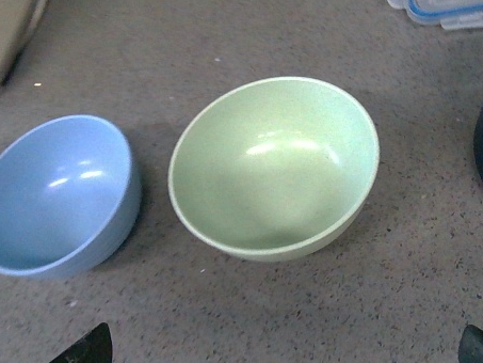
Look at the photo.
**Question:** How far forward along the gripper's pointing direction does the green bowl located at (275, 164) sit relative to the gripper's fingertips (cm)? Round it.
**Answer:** 23 centimeters

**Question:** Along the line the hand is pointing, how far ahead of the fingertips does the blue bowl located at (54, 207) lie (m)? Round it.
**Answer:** 0.24 meters

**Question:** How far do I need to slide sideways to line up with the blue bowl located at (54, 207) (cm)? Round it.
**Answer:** left: 16 centimeters

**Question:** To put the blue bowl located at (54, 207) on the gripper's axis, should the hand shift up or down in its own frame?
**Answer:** down

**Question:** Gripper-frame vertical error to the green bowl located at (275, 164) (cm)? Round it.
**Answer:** down: 4 centimeters

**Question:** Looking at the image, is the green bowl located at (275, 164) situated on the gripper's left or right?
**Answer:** right

